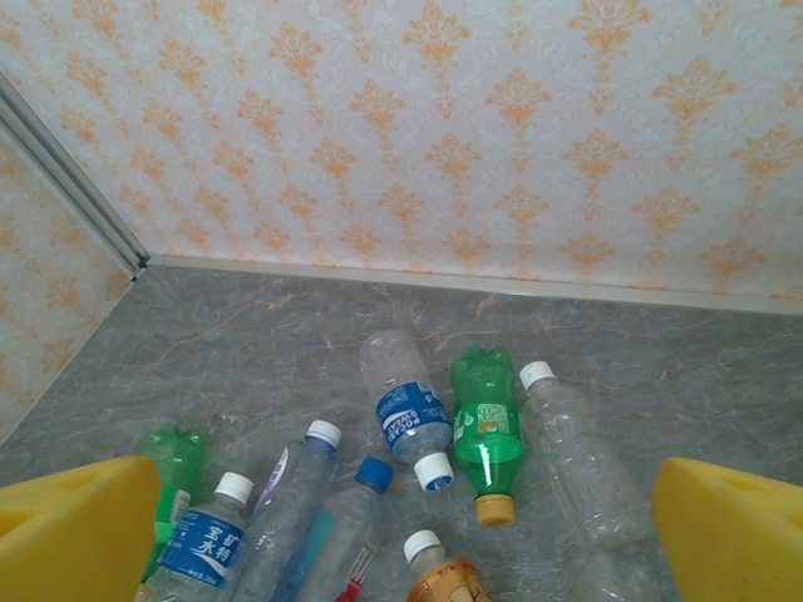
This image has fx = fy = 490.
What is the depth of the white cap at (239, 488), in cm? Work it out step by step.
Physical span: about 3.0 cm
Edge pixels: (220, 480), (250, 493)
Span in the image = sqrt((250 - 220)^2 + (493 - 480)^2) = 33 px
Distance = focal length * physical span / span in the image = 490 * 3.0 / 33 = 44.5 cm
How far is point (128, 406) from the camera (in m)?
0.596
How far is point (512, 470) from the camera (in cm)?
41.3
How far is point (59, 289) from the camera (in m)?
0.723
